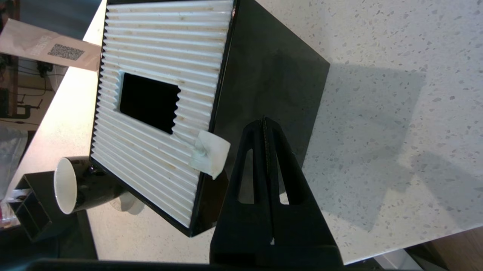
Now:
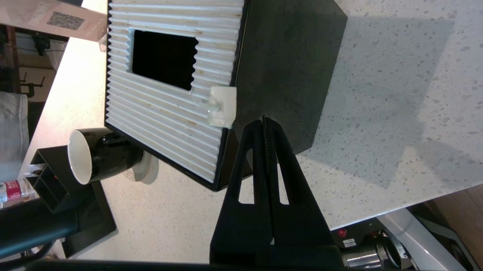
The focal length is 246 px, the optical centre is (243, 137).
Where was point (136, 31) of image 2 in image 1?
[125, 74]
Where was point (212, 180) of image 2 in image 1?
[188, 226]
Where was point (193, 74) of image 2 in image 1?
[174, 120]
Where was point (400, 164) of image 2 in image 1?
[382, 208]
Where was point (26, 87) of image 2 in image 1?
[23, 109]
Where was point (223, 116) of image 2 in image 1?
[202, 162]
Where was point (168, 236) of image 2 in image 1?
out of view
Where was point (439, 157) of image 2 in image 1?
[419, 202]
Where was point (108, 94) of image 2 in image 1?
[95, 129]
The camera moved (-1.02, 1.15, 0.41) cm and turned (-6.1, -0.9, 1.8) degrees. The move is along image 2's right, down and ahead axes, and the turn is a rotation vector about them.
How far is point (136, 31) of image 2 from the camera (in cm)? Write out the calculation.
In image 1: (125, 74)
Lens distortion: small
Without the rotation = (125, 74) rotated by (6.1, 0.9, -1.8) degrees = (124, 50)
Disparity in y = 50 - 31 = 19 px
Pixels from centre = 50 - 137 = -87 px
Depth = (focal length * move down - pixels from centre * move ahead) / disparity = (246 * 1.15 - (-87) * 0.41) / 19 = (282.9 - (-35.67)) / 19 = 318.57 / 19 = 16.8 cm
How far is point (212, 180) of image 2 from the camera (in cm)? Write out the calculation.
In image 1: (188, 226)
Lens distortion: small
Without the rotation = (188, 226) rotated by (6.1, 0.9, -1.8) degrees = (196, 199)
Disparity in y = 199 - 180 = 19 px
Pixels from centre = 199 - 137 = 62 px
Depth = (focal length * move down - pixels from centre * move ahead) / disparity = (246 * 1.15 - 62 * 0.41) / 19 = (282.9 - 25.42) / 19 = 257.48 / 19 = 13.6 cm
